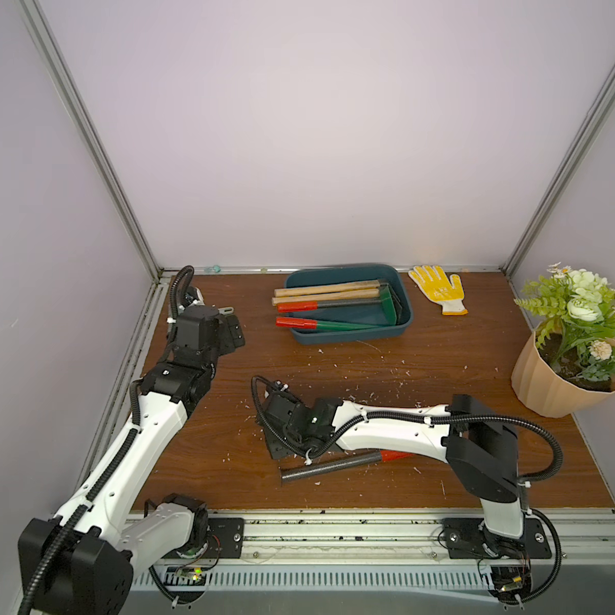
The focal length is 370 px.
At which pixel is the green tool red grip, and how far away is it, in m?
(389, 311), 1.053 m
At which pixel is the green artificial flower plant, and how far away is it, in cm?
(581, 321), 73.8 cm
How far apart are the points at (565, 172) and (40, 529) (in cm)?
124.2
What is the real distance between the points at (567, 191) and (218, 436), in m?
1.103
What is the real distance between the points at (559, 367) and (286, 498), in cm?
69.3
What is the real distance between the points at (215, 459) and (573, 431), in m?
0.863
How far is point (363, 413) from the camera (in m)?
0.543
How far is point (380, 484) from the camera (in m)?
0.818
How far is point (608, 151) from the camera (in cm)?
91.1
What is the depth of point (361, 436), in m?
0.547
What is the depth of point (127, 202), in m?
1.061
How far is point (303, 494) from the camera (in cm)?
80.6
